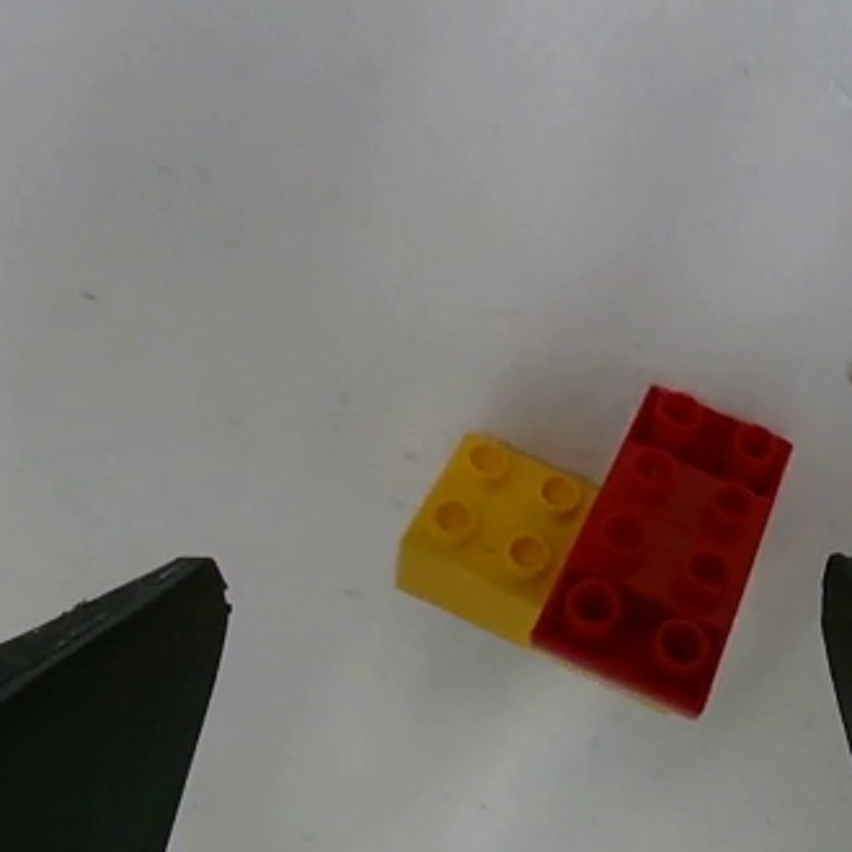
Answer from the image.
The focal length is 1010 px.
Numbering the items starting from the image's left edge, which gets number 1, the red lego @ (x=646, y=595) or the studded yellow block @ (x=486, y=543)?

the studded yellow block

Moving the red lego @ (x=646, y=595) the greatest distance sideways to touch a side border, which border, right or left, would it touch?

left

